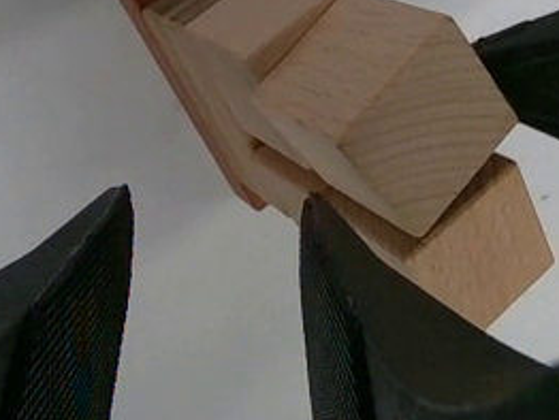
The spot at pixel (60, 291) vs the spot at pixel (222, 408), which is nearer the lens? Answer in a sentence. It's the spot at pixel (60, 291).
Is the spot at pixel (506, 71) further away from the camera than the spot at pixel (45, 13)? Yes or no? No
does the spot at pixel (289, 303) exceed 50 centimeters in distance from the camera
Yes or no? No
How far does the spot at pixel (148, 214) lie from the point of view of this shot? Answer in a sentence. The depth is 24.5 centimeters.
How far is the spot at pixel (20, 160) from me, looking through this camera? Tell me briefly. 21.8 centimeters from the camera.
